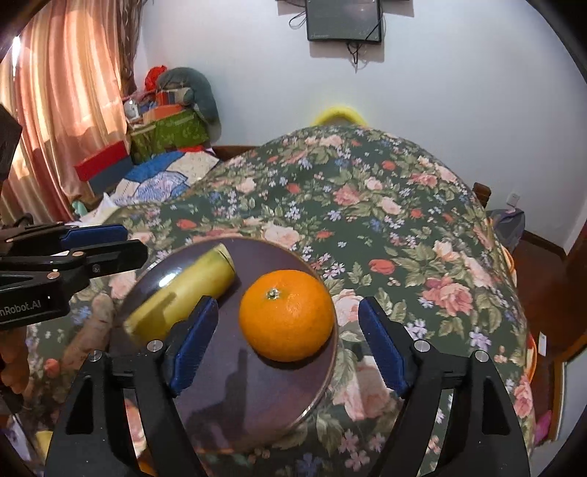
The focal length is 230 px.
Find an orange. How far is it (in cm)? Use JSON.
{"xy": [287, 314], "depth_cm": 12.8}
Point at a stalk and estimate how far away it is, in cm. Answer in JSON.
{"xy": [183, 293], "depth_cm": 16.6}
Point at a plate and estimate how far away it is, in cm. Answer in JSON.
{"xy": [257, 396], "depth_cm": 12.9}
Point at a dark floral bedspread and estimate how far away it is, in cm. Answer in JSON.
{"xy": [385, 228], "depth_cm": 27.9}
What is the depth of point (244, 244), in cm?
21.9
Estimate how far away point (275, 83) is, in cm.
114.9
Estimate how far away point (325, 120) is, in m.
1.19
